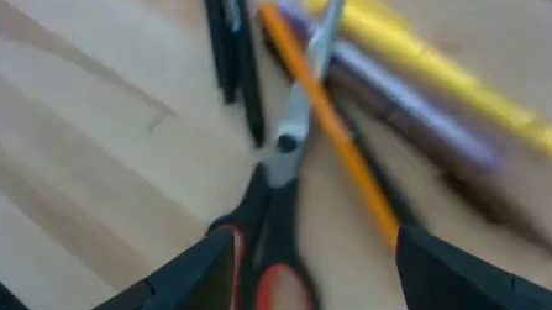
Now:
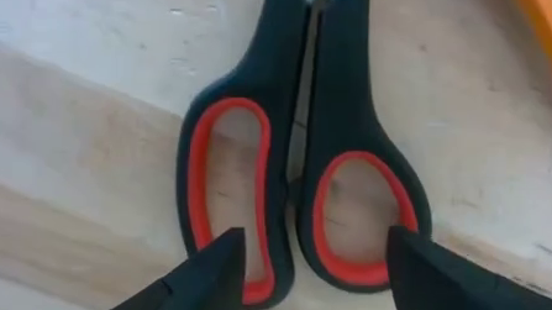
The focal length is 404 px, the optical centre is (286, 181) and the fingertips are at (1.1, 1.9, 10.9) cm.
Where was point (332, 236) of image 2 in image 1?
[272, 307]
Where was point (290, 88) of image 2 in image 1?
[259, 224]
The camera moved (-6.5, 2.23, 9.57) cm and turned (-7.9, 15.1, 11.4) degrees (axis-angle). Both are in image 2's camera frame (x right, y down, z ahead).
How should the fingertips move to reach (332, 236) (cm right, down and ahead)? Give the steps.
In image 1: (272, 307)
Lens distortion: small
Corrected for the turn = (272, 307) rotated by (7.9, -15.1, -11.4) degrees = (185, 262)
Parallax in x = 185 − 332 = -147 px
Pixels from centre = 185 − 286 = -101 px
Depth = (focal length × move right − pixels from centre × move ahead) ÷ parallax = (404 × (-6.5) − (-101) × 9.57) ÷ (-147) = (-2626 − (-966.57)) ÷ (-147) = -1659.43 ÷ (-147) = 11.3 cm
Right of the camera = (x − centre x) × depth ÷ focal length = (332 − 286) × 11.3 ÷ 404 = 1.3 cm
Down from the camera = (y − centre y) × depth ÷ focal length = (236 − 181) × 11.3 ÷ 404 = 1.5 cm
Offset = (right, down, depth) − fingertips = (1.3, 1.5, 11.3) − (1.1, 1.9, 10.9) = (0.2, -0.4, 0.4) cm
Between the fingers? yes
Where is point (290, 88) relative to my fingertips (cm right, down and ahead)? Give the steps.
In image 1: (259, 224)
Lens distortion: small
Corrected for the turn = (259, 224) rotated by (7.9, -15.1, -11.4) degrees = (153, 185)
Parallax in x = 153 − 290 = -137 px
Pixels from centre = 153 − 286 = -133 px
Depth = (focal length × move right − pixels from centre × move ahead) ÷ parallax = (404 × (-6.5) − (-133) × 9.57) ÷ (-137) = (-2626 − (-1272.81)) ÷ (-137) = -1353.19 ÷ (-137) = 9.9 cm
Right of the camera = (x − centre x) × depth ÷ focal length = (290 − 286) × 9.9 ÷ 404 = 0.1 cm
Down from the camera = (y − centre y) × depth ÷ focal length = (88 − 181) × 9.9 ÷ 404 = -2.3 cm
Offset = (right, down, depth) − fingertips = (0.1, -2.3, 9.9) − (1.1, 1.9, 10.9) = (-1.0, -4.2, -1.0) cm
Between the fingers? no
